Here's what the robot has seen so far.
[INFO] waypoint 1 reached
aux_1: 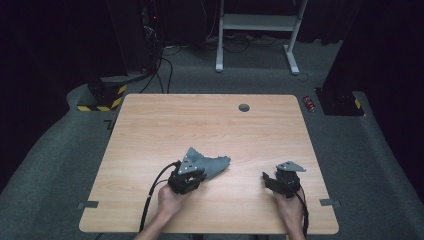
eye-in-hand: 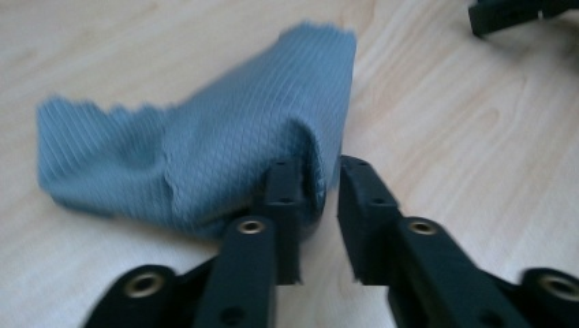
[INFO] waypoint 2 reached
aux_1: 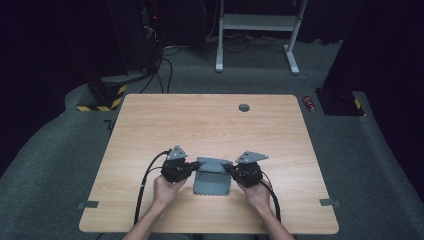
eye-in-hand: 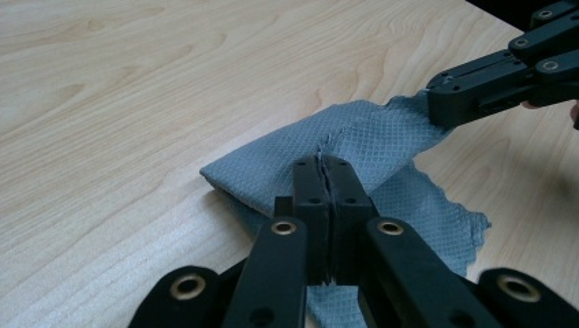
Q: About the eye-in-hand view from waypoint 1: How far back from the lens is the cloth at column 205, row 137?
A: The depth is 10.8 cm.
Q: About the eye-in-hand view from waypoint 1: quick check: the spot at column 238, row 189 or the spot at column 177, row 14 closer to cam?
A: The nearer one is the spot at column 238, row 189.
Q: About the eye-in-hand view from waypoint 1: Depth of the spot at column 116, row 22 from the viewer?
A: Its depth is about 20.4 cm.
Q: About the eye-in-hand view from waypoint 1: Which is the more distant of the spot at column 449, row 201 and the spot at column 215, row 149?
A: The farther one is the spot at column 449, row 201.
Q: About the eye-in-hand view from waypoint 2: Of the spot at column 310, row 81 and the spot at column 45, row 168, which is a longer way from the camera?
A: Farther: the spot at column 310, row 81
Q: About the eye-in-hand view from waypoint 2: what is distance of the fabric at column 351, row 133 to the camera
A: Roughly 12.8 cm.
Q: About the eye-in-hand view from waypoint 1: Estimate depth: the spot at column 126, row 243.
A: The camera is 12.5 cm from the spot at column 126, row 243.
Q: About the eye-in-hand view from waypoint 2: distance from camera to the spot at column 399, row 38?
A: 30.9 cm, roughly.
